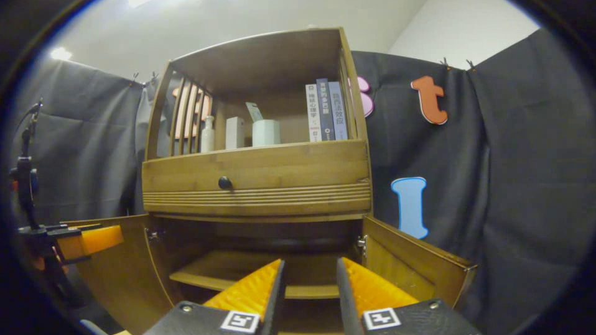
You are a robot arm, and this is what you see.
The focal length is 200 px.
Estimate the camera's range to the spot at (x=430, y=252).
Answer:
It's about 13.2 cm away.
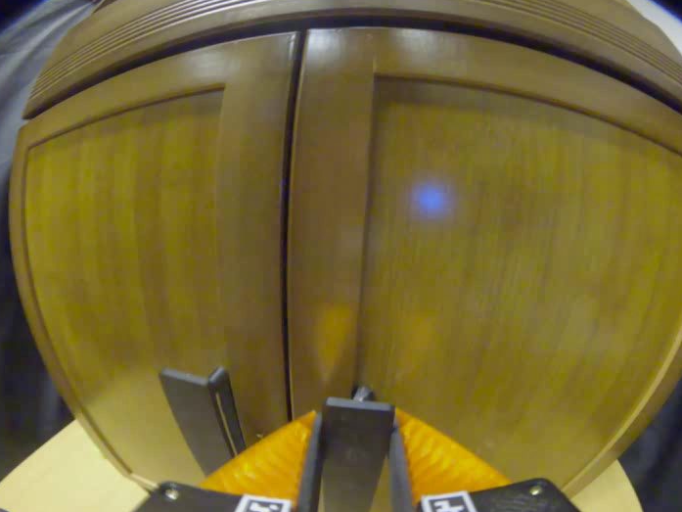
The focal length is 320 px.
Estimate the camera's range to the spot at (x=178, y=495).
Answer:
It's about 5.4 cm away.
